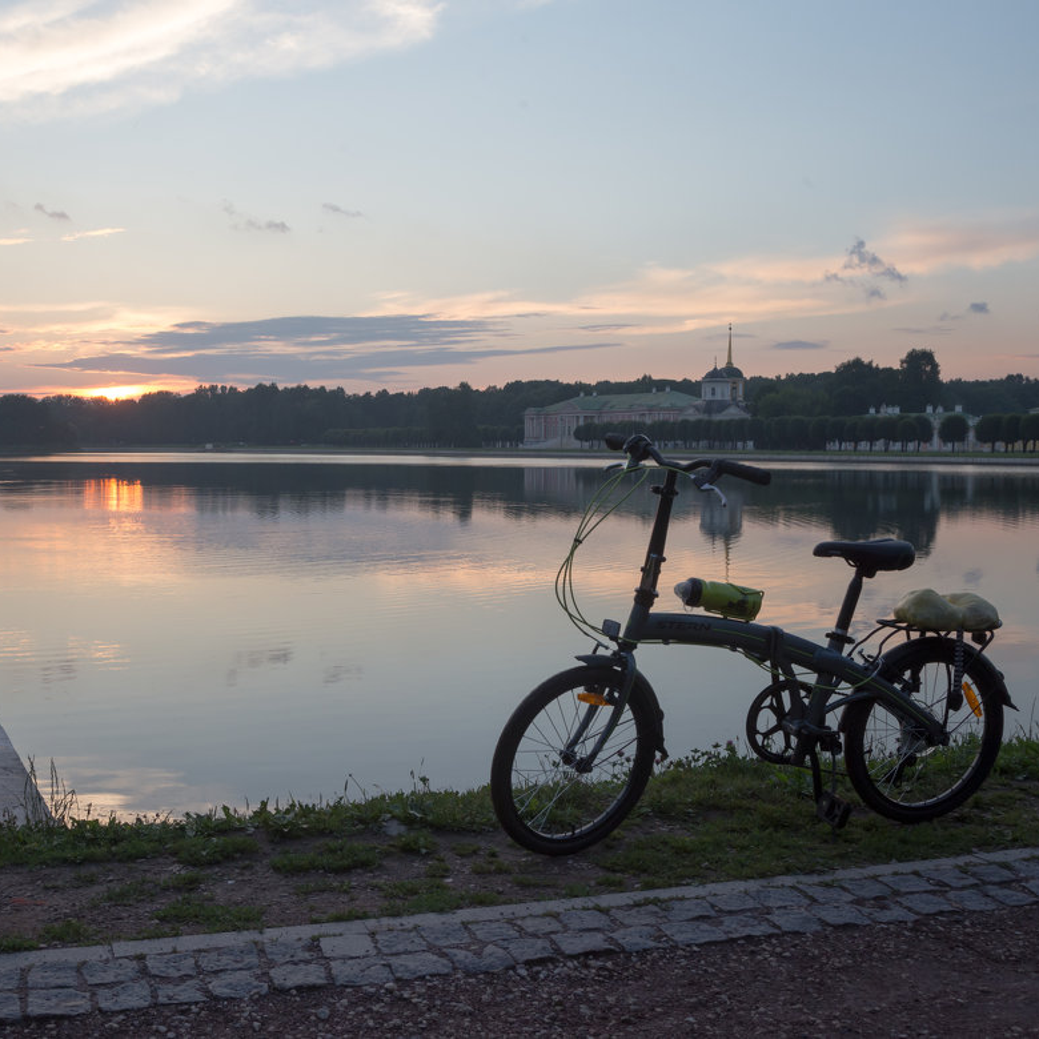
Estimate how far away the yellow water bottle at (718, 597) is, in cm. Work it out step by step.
Edge pixels: (674, 587), (761, 607)
Real size ≈ 40.3 cm
Size in the image = sqrt((761 - 674)^2 + (607 - 587)^2) = 89 px
Focal length ≈ 1150 px
Distance = focal length * real size / size in the image = 1150 * 40.3 / 89 = 520.7 cm
